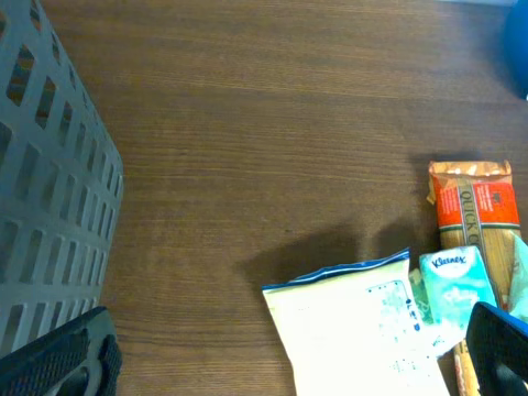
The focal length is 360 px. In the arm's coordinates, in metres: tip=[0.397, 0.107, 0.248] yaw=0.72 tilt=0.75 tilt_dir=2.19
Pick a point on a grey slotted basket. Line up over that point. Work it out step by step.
Grey slotted basket: at (32, 169)
Spot straight below the gripper: (267, 310)
Offset right in the picture ~ -0.131 m
Offset up in the picture ~ 0.071 m
Picture right, in the arm's axes = (cos(yaw), sin(yaw)) = (cos(0.72), sin(0.72)) = (0.752, 0.659)
Picture up, in the arm's axes = (-sin(yaw), cos(yaw)) = (-0.659, 0.752)
Move = offset right * picture right + offset up * picture up = -0.131 * (0.752, 0.659) + 0.071 * (-0.659, 0.752) = (-0.145, -0.033) m
Goal = tip + move = (0.397, 0.107) + (-0.145, -0.033) = (0.252, 0.074) m
Length of the move = sqrt((-0.145)**2 + (-0.033)**2) = 0.149 m
Lined up before the move (within 0.02 m)? 0.149 >= 0.02, so no
